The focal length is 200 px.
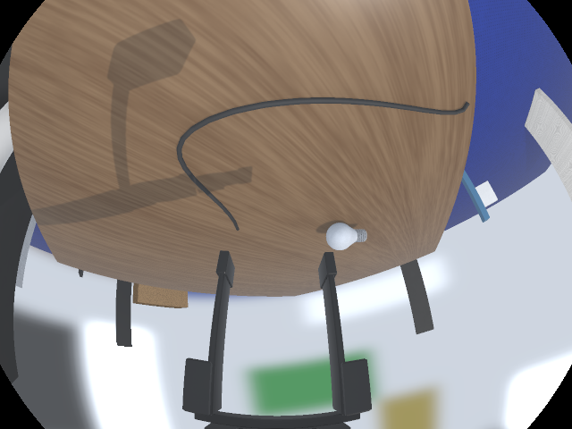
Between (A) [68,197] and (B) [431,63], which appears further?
(A) [68,197]

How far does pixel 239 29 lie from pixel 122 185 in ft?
0.697

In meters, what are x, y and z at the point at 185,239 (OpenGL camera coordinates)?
(-0.185, -0.045, -0.336)

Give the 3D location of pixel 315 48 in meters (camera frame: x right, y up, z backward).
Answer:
(0.021, 0.115, -0.105)

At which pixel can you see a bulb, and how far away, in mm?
[344, 236], 332 mm

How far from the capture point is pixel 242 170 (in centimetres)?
20.8

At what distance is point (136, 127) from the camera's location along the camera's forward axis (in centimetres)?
13.0

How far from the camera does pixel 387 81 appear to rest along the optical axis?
0.423ft

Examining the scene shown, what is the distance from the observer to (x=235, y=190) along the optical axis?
0.781 feet

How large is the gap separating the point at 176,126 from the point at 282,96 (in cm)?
9.3

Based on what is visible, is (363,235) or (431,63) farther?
(363,235)

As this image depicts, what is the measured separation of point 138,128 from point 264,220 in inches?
8.80

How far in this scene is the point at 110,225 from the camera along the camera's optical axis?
254 mm

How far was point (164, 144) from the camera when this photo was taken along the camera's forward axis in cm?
15.6

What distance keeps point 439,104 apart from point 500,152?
8.012ft

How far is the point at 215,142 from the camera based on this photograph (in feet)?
0.555

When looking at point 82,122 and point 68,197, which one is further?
point 68,197

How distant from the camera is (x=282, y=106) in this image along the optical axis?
0.148 m
